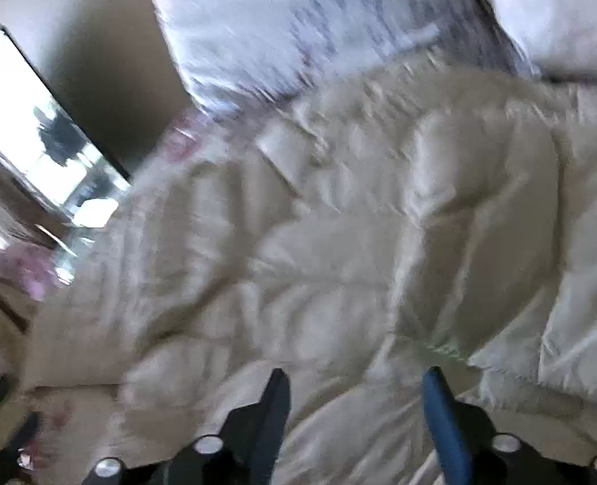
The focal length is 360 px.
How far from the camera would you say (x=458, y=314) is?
126mm

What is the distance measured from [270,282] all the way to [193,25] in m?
0.347

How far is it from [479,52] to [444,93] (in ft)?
0.293

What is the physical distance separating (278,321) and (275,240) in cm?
5.7

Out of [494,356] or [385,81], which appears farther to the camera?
[385,81]

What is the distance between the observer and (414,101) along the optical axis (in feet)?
0.715

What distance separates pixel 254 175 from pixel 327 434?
0.193 m

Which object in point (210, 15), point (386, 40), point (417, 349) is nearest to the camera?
point (417, 349)

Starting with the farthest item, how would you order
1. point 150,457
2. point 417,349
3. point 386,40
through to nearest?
point 386,40 → point 150,457 → point 417,349

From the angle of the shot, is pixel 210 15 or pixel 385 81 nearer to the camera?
pixel 385 81

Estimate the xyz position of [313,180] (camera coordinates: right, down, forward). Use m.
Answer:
(0.009, -0.041, 0.232)

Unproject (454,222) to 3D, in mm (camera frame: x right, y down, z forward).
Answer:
(63, -10, 135)

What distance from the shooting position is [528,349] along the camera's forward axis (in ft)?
0.344

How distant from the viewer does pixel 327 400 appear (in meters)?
0.131

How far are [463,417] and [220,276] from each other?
160 millimetres

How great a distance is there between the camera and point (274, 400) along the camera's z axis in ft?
0.315

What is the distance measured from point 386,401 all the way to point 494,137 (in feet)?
0.454

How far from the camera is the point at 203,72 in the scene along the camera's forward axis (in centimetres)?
40.0

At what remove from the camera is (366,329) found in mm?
144

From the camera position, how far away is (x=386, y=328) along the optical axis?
0.139 meters

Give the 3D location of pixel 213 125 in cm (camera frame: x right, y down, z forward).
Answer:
(-11.9, -16.1, 45.8)

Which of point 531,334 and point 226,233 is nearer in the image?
point 531,334

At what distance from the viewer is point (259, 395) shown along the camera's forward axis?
15.0 centimetres
